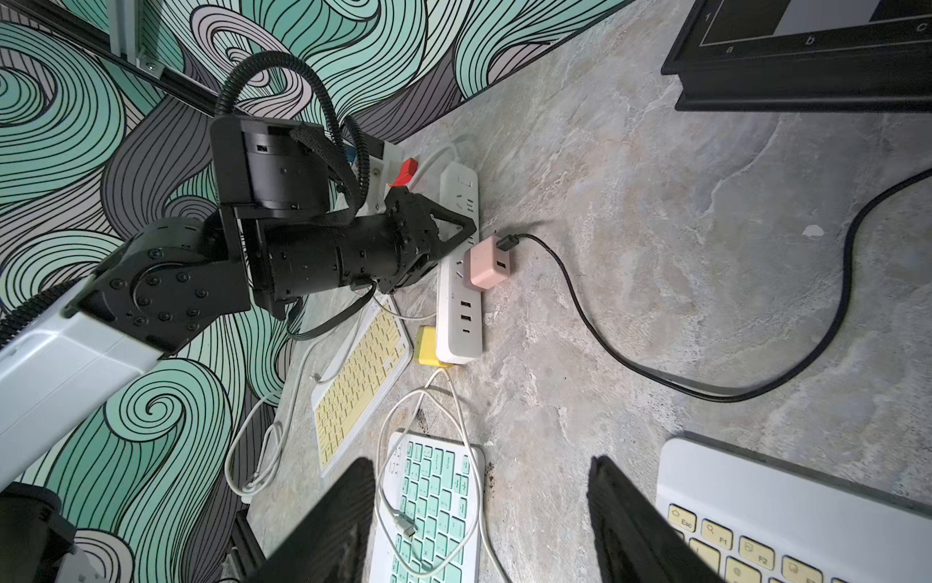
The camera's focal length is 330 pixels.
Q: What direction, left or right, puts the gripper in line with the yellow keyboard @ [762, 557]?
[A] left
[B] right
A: B
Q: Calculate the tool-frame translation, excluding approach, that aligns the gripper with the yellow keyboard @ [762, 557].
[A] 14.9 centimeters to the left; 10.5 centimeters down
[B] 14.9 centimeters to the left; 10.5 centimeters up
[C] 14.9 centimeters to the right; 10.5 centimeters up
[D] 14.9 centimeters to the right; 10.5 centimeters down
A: D
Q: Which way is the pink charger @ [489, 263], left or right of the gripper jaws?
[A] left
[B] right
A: B
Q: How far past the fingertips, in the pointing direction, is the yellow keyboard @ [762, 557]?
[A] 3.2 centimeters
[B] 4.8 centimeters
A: A
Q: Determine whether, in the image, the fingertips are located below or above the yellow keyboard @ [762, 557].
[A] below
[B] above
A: B
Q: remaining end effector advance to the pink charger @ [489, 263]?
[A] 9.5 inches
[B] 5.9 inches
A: A
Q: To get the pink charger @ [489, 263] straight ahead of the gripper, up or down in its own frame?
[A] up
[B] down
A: B
